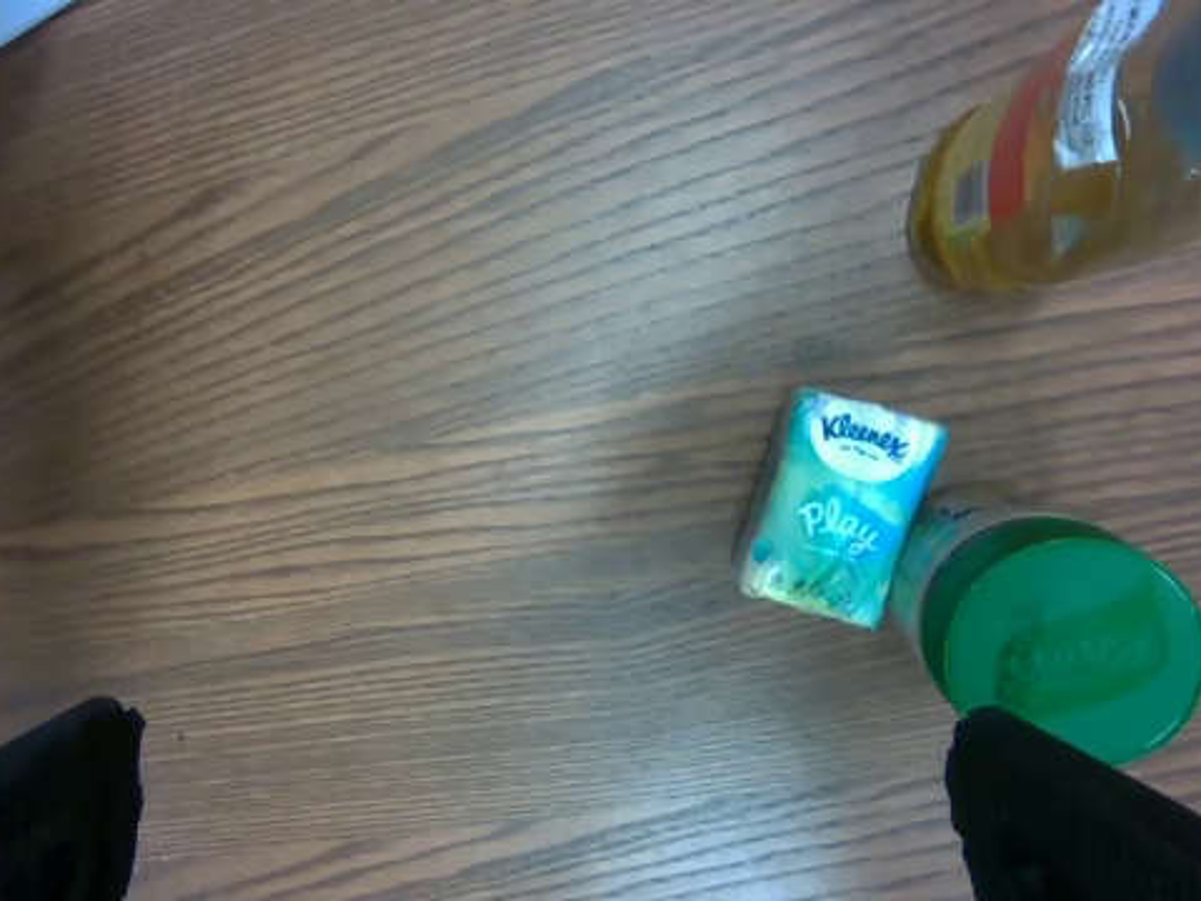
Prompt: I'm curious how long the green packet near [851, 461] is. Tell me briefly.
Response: The longest visible dimension of the green packet near [851, 461] is 7.3cm.

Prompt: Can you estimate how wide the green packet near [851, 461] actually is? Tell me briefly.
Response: Measured across, the green packet near [851, 461] comes to 5.0cm.

